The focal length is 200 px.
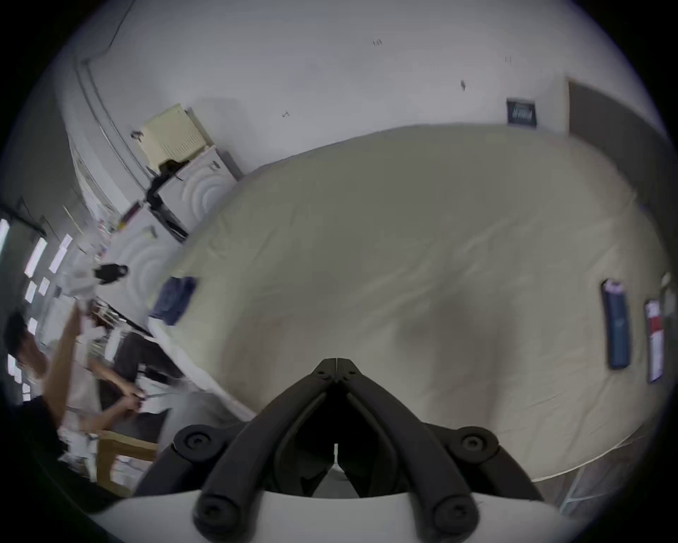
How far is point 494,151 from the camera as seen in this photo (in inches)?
17.48

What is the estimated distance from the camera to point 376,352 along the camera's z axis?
9.95 inches

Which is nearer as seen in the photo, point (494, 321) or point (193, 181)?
point (494, 321)

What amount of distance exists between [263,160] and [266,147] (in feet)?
0.410

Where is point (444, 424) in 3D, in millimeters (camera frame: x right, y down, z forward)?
(122, 177, 167)

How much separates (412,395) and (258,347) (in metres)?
0.261

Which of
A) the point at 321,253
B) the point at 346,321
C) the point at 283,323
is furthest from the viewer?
the point at 321,253

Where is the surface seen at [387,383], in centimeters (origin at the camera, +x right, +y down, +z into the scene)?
(6.0, 14.0, 22.3)

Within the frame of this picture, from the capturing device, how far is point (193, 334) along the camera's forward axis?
15.89 inches

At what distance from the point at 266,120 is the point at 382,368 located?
4.905 ft

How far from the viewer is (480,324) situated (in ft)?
0.721

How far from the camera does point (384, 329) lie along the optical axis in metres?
0.268

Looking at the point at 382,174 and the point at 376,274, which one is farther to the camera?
the point at 382,174

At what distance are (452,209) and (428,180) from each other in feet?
0.461

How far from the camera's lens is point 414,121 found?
80.4cm

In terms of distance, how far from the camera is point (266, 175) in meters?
1.022

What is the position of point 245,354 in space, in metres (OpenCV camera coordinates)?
(-0.171, 0.150, 0.321)

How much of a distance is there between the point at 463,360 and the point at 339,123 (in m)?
1.231

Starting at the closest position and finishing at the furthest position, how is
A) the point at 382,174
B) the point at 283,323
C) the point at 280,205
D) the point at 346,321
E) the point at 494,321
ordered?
the point at 494,321 < the point at 346,321 < the point at 283,323 < the point at 382,174 < the point at 280,205

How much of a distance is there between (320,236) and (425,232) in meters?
0.226

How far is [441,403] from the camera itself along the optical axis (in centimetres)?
18.4

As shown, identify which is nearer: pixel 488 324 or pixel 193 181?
pixel 488 324

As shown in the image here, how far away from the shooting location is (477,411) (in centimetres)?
16.0
